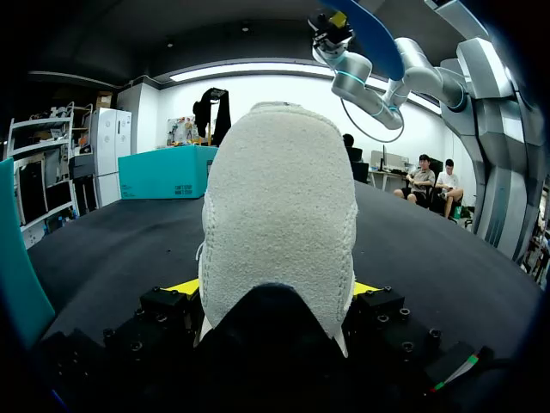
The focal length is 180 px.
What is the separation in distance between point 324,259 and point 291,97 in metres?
3.454

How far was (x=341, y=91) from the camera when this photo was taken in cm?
45.6

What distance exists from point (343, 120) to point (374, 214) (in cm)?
324.3

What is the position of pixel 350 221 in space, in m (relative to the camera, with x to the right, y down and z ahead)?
(0.026, 0.004, 0.058)

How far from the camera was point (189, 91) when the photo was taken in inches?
109.52

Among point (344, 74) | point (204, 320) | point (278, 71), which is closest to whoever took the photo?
point (204, 320)

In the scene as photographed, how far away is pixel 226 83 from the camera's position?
2.751 meters

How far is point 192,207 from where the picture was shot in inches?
14.62

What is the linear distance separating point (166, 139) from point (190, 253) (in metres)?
3.787

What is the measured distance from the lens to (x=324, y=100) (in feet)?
9.236

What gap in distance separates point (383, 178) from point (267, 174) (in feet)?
10.816

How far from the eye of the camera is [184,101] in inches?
111.31

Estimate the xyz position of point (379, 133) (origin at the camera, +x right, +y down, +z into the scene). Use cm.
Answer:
(210.5, -152.9, 293.2)

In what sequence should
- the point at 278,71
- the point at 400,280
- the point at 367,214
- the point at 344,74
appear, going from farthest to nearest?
the point at 278,71 → the point at 344,74 → the point at 367,214 → the point at 400,280

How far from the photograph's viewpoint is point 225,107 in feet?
6.878

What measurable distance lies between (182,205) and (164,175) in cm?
12.1

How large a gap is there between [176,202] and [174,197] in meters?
0.043

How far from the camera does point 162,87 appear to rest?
268.6 centimetres

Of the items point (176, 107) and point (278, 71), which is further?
point (176, 107)

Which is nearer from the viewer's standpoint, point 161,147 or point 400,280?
point 400,280

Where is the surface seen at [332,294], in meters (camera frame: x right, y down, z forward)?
(0.020, 0.029, 0.056)

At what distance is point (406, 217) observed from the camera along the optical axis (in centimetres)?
32.8
